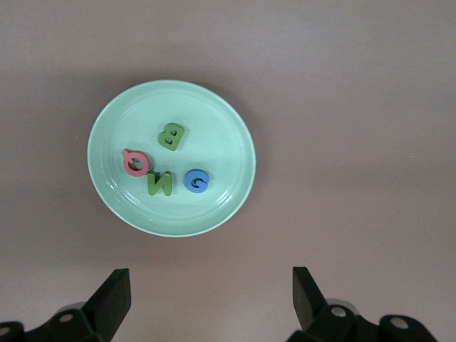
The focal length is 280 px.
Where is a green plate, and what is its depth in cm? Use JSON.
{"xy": [216, 145], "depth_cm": 34.3}
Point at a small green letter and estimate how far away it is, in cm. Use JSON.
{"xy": [169, 138], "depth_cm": 33.7}
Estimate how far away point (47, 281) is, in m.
0.414
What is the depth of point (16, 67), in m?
0.305
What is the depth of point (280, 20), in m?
0.299
